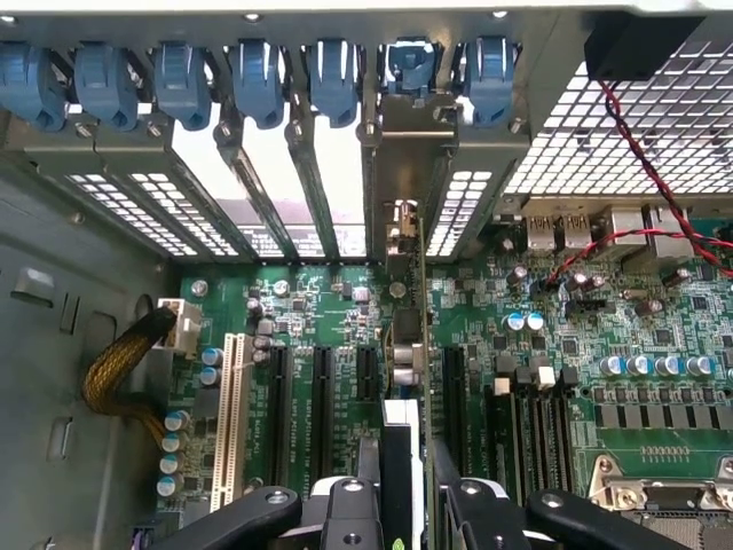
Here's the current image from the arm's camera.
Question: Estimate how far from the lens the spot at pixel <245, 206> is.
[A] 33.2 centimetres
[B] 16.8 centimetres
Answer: [B]

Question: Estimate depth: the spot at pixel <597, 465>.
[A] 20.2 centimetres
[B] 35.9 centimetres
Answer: [A]

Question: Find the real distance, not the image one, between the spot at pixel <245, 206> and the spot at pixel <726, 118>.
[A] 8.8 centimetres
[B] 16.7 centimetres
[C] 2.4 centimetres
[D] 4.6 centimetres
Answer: [B]

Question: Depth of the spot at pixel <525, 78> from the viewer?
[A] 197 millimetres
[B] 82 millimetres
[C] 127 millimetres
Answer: [C]

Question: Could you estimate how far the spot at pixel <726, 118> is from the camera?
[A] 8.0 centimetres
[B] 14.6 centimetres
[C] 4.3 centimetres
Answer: [B]

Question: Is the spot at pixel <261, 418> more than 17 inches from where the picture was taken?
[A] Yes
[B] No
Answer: [B]

